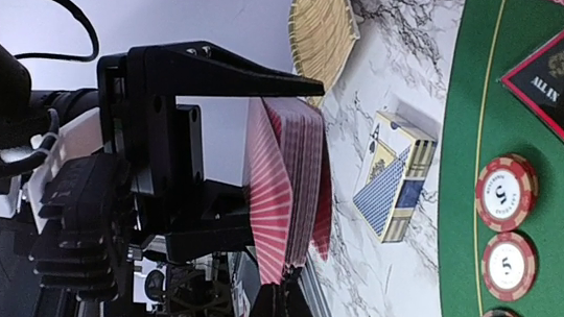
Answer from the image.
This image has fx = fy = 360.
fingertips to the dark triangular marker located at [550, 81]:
right by 13.5 centimeters / up by 4.0 centimeters / forward by 7.2 centimeters
